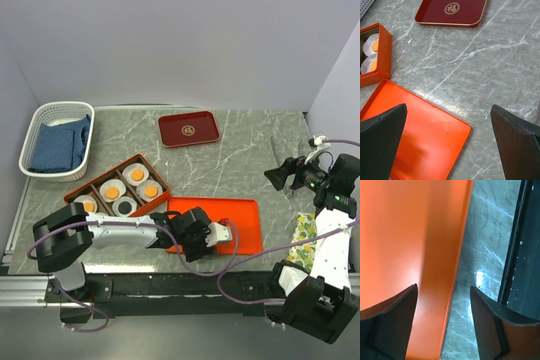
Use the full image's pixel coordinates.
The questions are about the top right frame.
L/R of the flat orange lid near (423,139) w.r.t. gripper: Left
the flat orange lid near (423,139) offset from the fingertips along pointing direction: 2in
